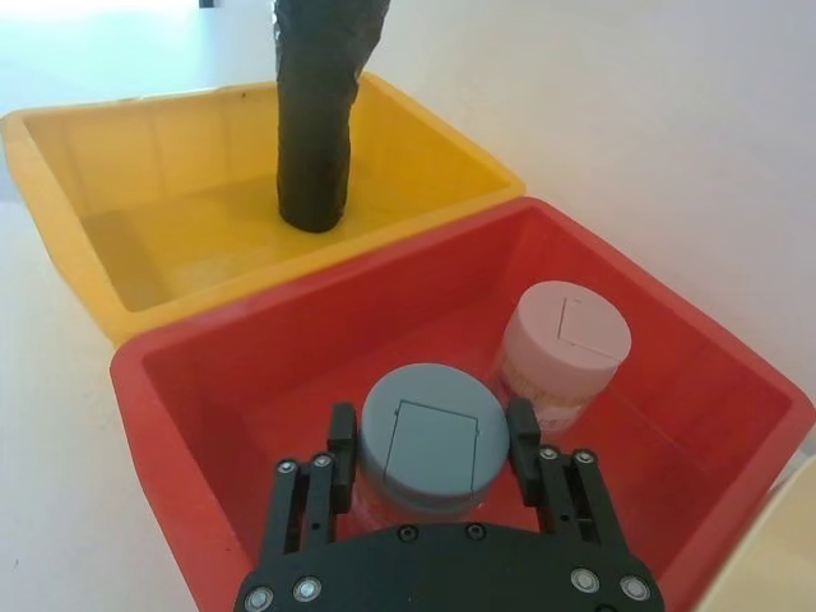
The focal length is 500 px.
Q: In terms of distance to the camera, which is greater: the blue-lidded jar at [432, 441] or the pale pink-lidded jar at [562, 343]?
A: The pale pink-lidded jar.
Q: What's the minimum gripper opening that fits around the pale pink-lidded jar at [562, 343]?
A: 5.5 cm.
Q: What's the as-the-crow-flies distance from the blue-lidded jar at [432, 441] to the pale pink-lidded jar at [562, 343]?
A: 7.0 cm.
